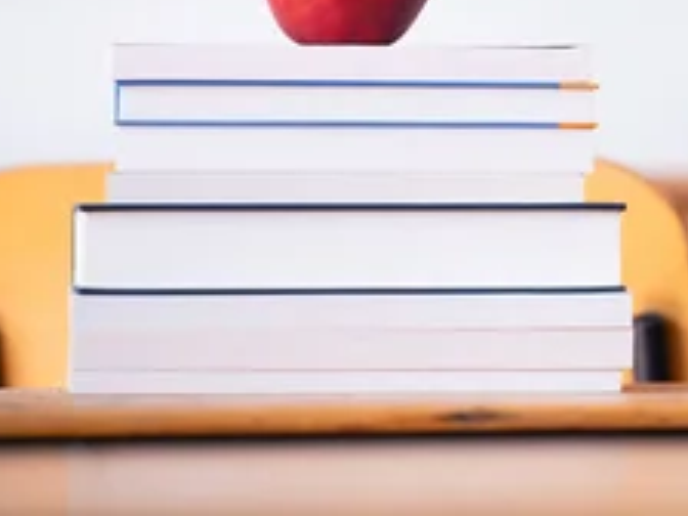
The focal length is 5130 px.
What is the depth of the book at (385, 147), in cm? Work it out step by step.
Opposite edges: (116, 147), (595, 147)
Real span ≈ 21.8 cm
Apparent span = 595 − 116 = 479 px
Depth = focal length × real span ÷ apparent span = 5130 × 21.8 ÷ 479 = 233.5 cm
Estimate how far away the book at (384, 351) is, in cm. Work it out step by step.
Opposite edges: (70, 347), (632, 347)
Real span ≈ 25.2 cm
Apparent span = 632 − 70 = 562 px
Depth = focal length × real span ÷ apparent span = 5130 × 25.2 ÷ 562 = 230.0 cm
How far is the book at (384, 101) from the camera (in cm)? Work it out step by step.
Opposite edges: (113, 101), (598, 101)
Real span ≈ 22.1 cm
Apparent span = 598 − 113 = 485 px
Depth = focal length × real span ÷ apparent span = 5130 × 22.1 ÷ 485 = 233.8 cm
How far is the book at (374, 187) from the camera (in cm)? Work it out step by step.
Opposite edges: (106, 187), (586, 187)
Real span ≈ 21.7 cm
Apparent span = 586 − 106 = 480 px
Depth = focal length × real span ÷ apparent span = 5130 × 21.7 ÷ 480 = 231.9 cm
